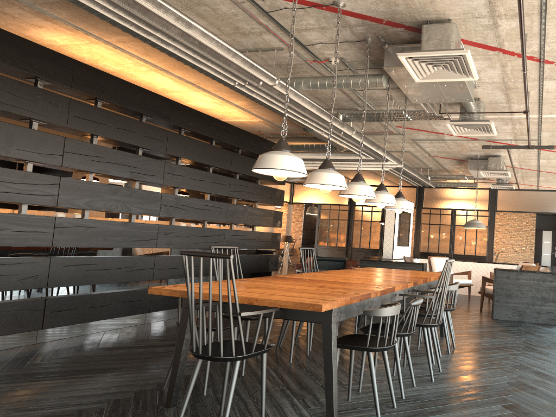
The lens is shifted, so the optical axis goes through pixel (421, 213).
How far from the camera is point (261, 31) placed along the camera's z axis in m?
4.37

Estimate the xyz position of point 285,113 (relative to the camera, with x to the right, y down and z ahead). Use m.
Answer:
(-0.91, -0.67, 3.03)

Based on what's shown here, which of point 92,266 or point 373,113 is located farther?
point 373,113

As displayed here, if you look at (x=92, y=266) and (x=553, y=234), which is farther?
(x=553, y=234)

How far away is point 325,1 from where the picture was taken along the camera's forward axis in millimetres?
3737

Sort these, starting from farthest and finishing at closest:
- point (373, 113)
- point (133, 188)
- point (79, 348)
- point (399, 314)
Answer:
point (399, 314) → point (373, 113) → point (133, 188) → point (79, 348)

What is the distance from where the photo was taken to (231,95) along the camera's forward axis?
6.43m

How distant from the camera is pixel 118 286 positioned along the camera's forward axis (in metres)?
5.04

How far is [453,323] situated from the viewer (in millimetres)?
6725

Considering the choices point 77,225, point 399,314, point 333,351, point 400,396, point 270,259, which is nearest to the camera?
point 333,351

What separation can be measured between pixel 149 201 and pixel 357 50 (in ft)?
10.0

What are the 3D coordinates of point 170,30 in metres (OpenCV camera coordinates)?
(-2.00, -1.45, 3.58)

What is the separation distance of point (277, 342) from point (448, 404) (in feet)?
7.78

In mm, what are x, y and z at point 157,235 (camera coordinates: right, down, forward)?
(-3192, 276, 5462)

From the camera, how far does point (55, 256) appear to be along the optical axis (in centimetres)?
437

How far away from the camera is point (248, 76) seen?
14.9 feet

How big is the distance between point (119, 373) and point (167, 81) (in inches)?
158

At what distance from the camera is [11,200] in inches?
155

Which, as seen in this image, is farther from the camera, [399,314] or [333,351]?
[399,314]

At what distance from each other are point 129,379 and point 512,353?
362 centimetres

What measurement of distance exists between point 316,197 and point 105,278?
27.2 feet

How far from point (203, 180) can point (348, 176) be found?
766 centimetres

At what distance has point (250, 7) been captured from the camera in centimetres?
392
